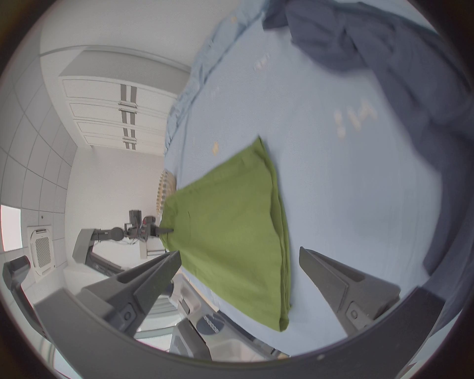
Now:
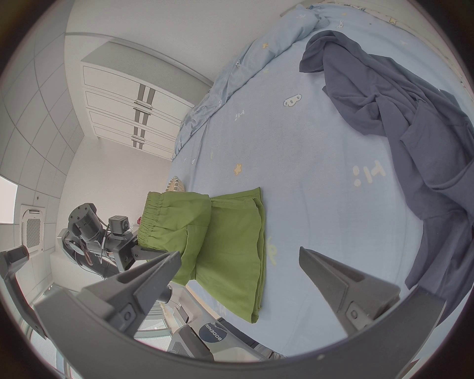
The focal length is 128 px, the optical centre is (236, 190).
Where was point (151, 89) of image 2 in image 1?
[132, 88]
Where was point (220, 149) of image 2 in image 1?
[200, 132]
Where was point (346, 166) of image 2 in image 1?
[326, 113]
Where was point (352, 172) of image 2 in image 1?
[335, 118]
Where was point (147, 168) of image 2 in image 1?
[144, 168]
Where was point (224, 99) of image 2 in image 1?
[201, 81]
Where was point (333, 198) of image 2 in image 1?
[316, 155]
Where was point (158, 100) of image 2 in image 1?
[141, 97]
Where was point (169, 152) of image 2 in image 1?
[161, 147]
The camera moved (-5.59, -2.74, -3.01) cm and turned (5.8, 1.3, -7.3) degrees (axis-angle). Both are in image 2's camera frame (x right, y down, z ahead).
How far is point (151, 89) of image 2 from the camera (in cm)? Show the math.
In image 1: (132, 88)
Lens distortion: too large to triangulate
Estimated depth ≈ 97.2 cm
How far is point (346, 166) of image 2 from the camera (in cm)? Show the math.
In image 1: (326, 113)
Lens distortion: too large to triangulate
Estimated depth ≈ 15.9 cm
